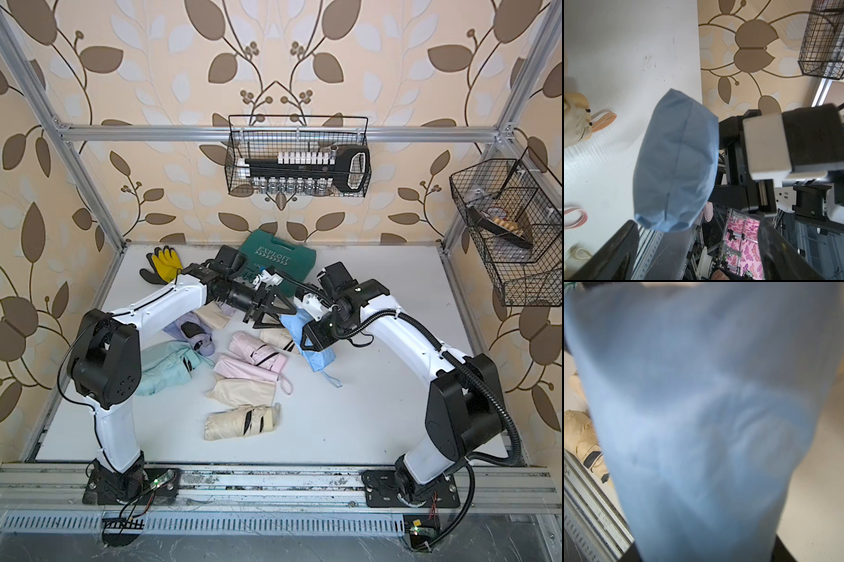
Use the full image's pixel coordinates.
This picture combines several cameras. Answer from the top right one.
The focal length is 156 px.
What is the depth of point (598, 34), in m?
0.204
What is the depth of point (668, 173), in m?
0.083
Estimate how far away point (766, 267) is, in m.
0.083
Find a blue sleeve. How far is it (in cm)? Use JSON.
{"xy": [678, 160], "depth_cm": 8.5}
